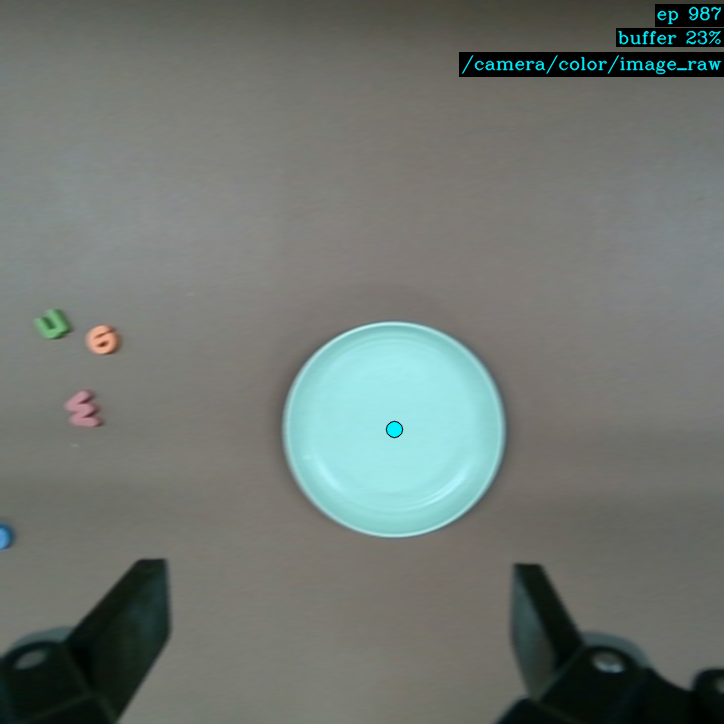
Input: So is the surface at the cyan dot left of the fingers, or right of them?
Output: right
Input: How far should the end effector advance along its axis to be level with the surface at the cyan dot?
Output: 379 mm
